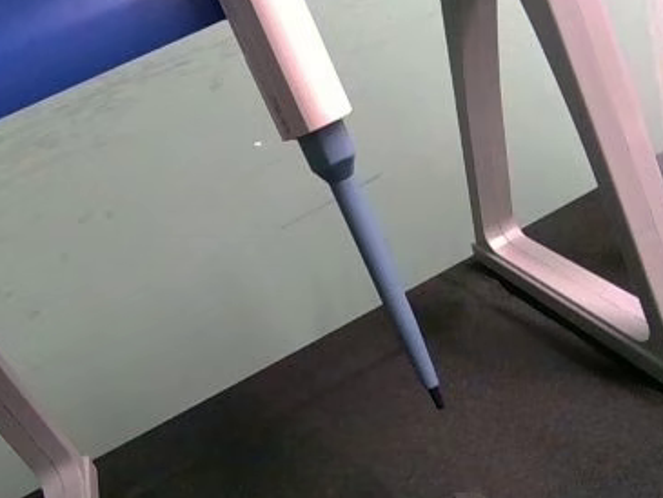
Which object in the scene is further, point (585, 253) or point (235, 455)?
point (585, 253)

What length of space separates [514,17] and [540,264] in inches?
17.57

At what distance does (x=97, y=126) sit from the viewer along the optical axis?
0.626 metres

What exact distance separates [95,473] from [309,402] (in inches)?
5.03

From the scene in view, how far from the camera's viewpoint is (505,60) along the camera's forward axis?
2.537 ft

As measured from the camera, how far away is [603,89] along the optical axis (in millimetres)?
277

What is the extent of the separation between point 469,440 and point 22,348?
1.584ft

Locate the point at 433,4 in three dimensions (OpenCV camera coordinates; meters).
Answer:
(0.102, -0.248, 0.731)

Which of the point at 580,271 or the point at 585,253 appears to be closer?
the point at 580,271

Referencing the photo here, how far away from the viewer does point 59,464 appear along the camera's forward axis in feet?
1.228

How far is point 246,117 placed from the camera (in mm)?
679

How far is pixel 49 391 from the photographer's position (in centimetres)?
67.8

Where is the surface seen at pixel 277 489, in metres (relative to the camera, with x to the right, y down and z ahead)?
(-0.026, 0.113, 0.337)

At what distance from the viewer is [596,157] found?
11.28 inches

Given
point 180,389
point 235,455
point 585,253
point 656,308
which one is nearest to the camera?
point 656,308

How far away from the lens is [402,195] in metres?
0.772

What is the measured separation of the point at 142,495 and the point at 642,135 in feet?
0.948

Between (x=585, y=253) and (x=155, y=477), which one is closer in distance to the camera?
(x=155, y=477)

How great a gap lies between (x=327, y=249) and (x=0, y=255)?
32.0 cm

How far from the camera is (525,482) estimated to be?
0.295 meters

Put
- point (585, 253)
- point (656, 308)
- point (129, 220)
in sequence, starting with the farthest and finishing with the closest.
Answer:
point (129, 220)
point (585, 253)
point (656, 308)

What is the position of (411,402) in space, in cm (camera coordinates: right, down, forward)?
(3.9, 7.6, 36.0)

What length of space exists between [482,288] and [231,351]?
0.379 m
